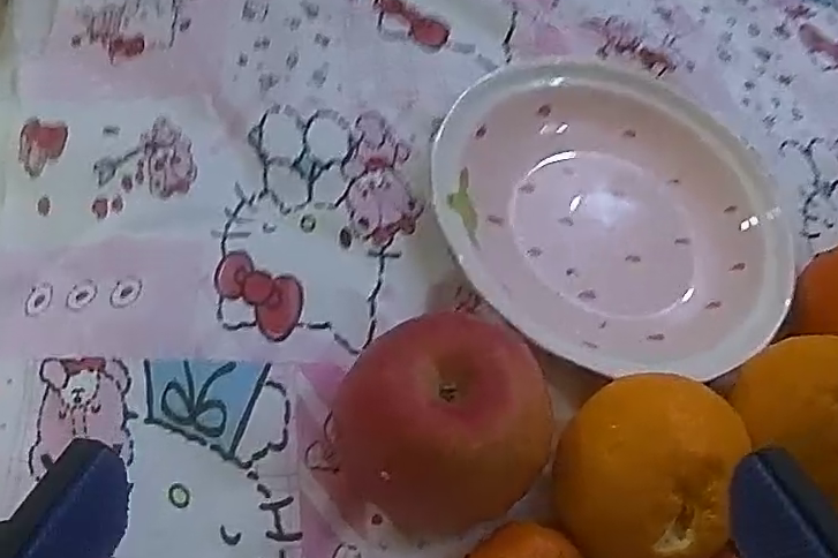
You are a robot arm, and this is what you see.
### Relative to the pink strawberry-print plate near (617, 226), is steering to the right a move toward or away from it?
Toward.

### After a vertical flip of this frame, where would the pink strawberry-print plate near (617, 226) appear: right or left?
Right.

